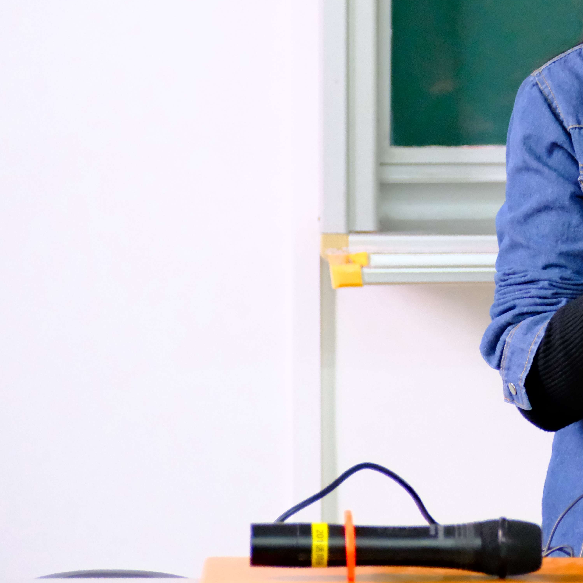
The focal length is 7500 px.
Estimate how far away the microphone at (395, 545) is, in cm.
608.0
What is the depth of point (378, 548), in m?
6.05
